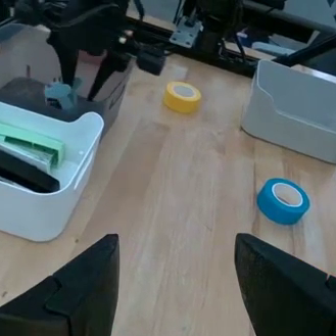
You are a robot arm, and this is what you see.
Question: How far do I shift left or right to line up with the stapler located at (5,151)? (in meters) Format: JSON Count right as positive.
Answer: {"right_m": -0.164}

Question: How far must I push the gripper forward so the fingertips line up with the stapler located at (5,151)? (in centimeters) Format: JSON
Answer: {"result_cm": 25.4}

